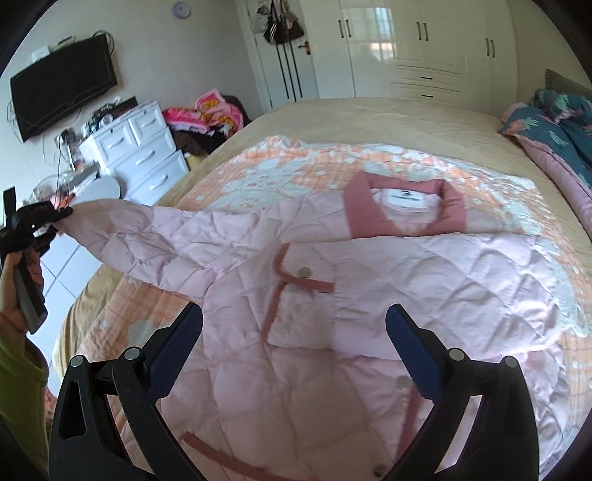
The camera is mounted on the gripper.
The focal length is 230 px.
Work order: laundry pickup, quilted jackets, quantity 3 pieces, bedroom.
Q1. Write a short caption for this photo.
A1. Pink quilted jacket spread out in a bedroom

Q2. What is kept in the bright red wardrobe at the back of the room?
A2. The wardrobe is white, not red, and its doors are closed.

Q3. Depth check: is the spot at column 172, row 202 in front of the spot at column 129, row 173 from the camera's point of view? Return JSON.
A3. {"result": true}

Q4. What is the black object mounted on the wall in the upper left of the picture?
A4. It is a flat-screen television.

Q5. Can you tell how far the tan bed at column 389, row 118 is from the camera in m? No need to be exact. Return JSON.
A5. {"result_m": 0.85}

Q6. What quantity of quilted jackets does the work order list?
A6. 3 pieces

